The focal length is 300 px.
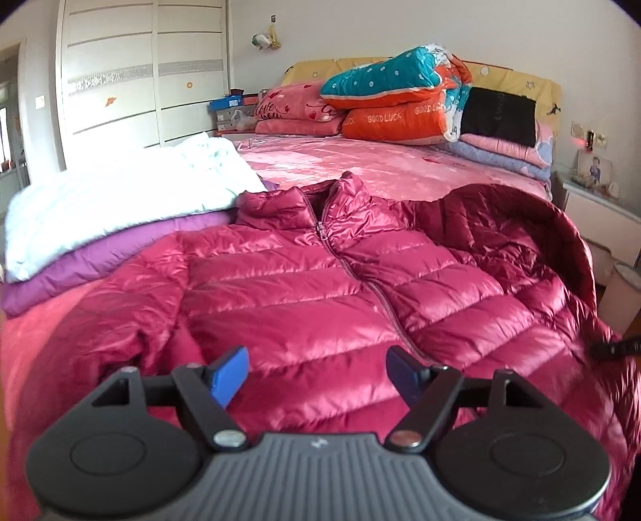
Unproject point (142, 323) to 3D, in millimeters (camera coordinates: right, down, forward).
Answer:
(-147, 34, 219)

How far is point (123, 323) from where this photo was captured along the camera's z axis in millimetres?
211

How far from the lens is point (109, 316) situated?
0.22 metres

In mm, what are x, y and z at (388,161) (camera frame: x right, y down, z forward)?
(234, -408, 933)

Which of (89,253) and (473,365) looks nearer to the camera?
(473,365)

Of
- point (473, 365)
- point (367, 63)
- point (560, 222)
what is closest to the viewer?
point (473, 365)

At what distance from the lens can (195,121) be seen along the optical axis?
1959 mm

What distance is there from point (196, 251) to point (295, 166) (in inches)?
24.71

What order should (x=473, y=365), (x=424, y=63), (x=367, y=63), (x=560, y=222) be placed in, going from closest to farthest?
(x=473, y=365), (x=560, y=222), (x=424, y=63), (x=367, y=63)

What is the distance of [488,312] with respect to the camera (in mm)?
240

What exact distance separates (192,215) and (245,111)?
1895 millimetres

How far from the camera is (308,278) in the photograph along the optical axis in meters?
0.28

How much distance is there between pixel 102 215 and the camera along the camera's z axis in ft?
0.98

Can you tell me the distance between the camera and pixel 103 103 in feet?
4.37

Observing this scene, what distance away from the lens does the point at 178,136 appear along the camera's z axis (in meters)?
1.90

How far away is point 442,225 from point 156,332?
1.210ft

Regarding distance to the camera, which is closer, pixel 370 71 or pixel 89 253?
pixel 89 253

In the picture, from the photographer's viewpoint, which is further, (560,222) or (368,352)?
(560,222)

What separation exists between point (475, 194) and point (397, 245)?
5.80 inches

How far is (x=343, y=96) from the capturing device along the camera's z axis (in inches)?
45.75

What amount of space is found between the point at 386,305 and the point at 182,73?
2385mm

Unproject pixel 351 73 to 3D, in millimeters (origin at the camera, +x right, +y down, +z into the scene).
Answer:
(147, -948, 1117)

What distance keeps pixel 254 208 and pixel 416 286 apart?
22.1 centimetres
